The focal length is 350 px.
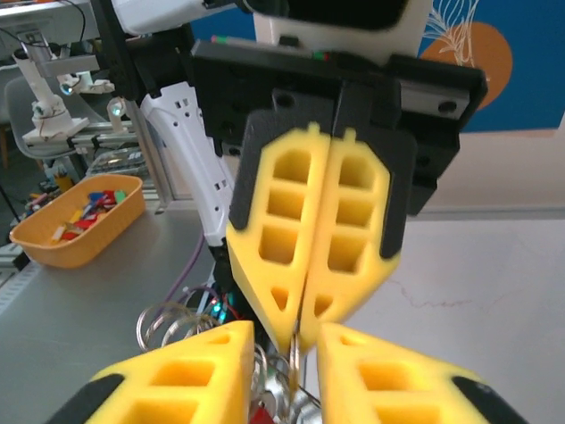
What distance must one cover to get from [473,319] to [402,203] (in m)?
0.47

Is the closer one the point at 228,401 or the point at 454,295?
the point at 228,401

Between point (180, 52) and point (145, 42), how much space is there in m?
0.04

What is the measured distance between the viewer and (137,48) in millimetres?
381

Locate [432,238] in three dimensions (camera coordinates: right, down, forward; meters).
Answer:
(0.265, 0.047, 0.620)

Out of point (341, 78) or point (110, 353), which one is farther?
point (110, 353)

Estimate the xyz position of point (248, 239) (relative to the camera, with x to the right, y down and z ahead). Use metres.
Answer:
(-0.009, 0.008, 0.098)

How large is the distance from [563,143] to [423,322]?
47.1 centimetres

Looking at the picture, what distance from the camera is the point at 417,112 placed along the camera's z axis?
12.8 cm

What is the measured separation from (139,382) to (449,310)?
20.43 inches

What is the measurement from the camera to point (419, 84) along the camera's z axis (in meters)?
0.12

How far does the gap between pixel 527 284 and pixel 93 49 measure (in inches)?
36.46

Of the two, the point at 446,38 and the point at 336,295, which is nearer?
the point at 336,295

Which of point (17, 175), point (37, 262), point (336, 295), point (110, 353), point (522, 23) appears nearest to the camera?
point (336, 295)

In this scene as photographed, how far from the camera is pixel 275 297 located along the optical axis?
0.318ft

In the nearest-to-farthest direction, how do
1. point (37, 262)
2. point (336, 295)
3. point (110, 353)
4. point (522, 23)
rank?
point (336, 295) → point (110, 353) → point (522, 23) → point (37, 262)

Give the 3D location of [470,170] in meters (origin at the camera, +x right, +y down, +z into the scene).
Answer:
(0.382, -0.083, 0.709)

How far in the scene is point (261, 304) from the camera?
0.10m

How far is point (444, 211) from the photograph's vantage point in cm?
73.8

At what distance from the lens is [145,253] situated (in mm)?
662

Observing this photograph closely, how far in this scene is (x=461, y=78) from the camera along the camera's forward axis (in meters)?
0.12

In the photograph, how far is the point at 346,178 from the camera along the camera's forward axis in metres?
0.11
